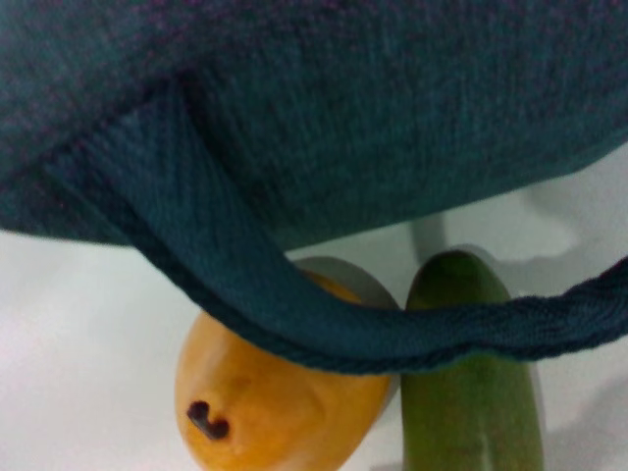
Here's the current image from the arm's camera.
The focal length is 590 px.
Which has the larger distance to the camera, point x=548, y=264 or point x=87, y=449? point x=87, y=449
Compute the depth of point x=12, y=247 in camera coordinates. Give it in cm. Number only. 26.2
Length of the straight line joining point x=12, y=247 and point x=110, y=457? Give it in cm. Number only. 10.1
